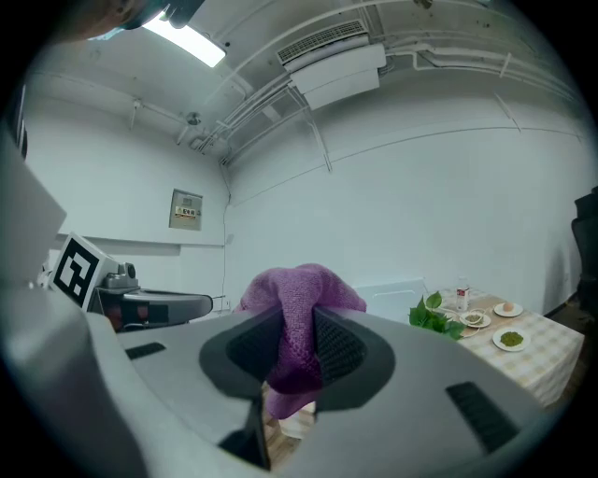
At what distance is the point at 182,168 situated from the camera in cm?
164.2

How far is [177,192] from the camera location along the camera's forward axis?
1584 mm

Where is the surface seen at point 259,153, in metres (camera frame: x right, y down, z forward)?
(-0.620, -1.323, 2.015)

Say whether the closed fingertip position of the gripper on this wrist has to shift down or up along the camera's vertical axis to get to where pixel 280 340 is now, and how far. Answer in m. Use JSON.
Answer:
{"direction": "down", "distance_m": 0.027}

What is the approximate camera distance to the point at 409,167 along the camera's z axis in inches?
40.02

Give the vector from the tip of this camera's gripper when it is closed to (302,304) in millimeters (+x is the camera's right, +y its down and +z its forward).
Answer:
(10, -4, -12)

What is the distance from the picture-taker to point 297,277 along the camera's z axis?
0.339 feet

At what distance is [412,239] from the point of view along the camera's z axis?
3.253ft

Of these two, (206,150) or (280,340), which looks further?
(206,150)

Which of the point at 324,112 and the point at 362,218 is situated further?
the point at 324,112

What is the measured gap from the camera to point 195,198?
1.824m

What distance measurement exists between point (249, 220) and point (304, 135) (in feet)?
4.571

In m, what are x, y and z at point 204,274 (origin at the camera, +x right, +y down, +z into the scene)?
(-1.364, 0.560, 1.787)

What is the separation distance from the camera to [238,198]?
2156mm

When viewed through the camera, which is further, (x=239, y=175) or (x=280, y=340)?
(x=239, y=175)

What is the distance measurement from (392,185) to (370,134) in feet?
2.080

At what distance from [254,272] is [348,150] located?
74.45 inches

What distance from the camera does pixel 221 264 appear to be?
205.4 cm

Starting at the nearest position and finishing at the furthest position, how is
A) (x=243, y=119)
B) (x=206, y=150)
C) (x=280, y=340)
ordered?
(x=280, y=340)
(x=243, y=119)
(x=206, y=150)

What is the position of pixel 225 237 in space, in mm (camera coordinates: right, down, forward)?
(-1191, 19, 2163)

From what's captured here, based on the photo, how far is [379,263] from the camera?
111.7 centimetres

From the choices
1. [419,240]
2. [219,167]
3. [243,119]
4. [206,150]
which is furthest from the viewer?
[219,167]

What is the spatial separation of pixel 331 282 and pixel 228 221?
240.1cm

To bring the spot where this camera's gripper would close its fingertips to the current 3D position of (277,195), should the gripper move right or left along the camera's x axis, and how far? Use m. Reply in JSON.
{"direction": "left", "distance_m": 0.265}

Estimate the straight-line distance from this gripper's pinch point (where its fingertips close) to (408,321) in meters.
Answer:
0.621

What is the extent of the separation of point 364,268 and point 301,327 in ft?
4.124

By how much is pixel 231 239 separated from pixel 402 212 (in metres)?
2.298
